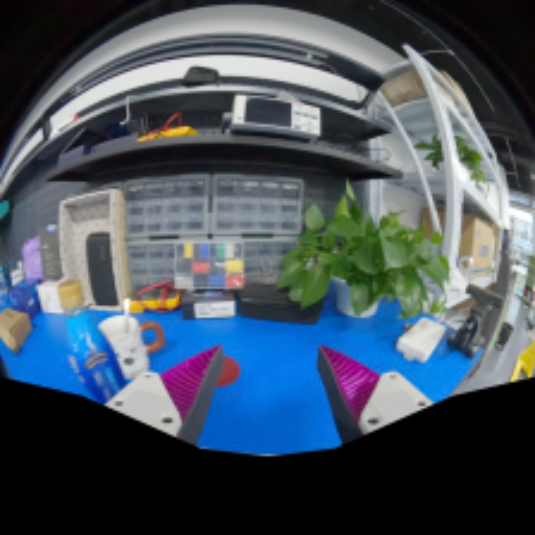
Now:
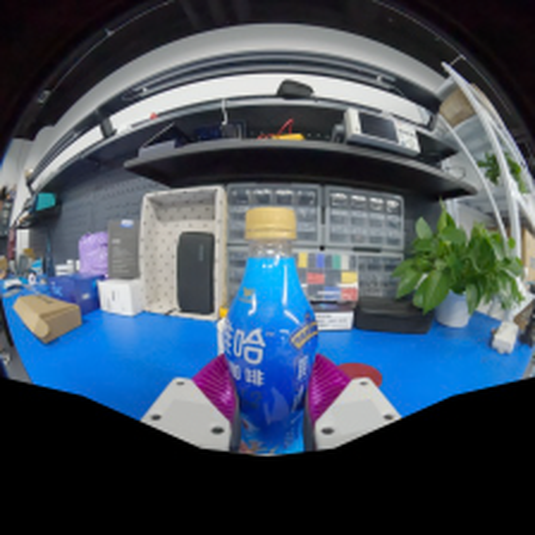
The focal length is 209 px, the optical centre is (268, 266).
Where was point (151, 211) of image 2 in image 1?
[67, 216]
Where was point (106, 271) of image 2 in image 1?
[42, 274]
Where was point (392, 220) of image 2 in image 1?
[288, 205]
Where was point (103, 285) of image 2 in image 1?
[41, 289]
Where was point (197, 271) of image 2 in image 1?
[101, 268]
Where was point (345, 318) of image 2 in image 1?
[226, 307]
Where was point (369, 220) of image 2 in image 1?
[260, 206]
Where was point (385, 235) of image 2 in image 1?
[279, 220]
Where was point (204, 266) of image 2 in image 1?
[105, 264]
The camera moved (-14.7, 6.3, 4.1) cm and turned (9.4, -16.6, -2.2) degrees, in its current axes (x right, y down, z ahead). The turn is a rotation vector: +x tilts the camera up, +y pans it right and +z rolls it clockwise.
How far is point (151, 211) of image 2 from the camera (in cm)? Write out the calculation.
Match in image 1: (67, 216)
Lens distortion: too large to triangulate
Estimated depth ≈ 55.1 cm
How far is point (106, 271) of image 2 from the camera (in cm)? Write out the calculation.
Match in image 1: (42, 274)
Lens distortion: too large to triangulate
Estimated depth ≈ 55.1 cm
